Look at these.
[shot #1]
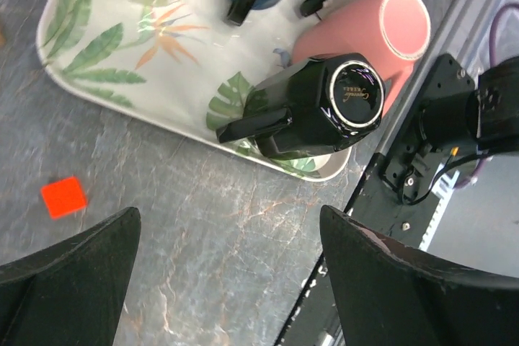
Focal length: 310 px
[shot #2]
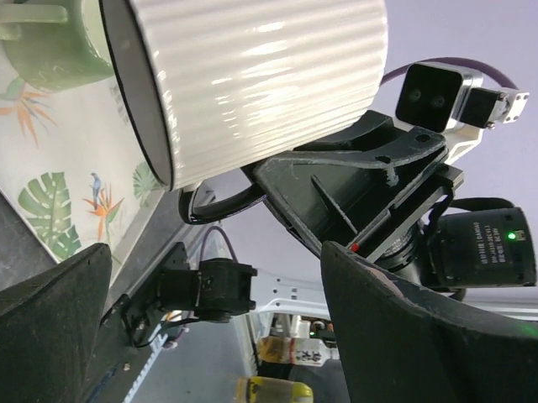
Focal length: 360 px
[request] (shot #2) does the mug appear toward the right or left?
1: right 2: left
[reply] 2
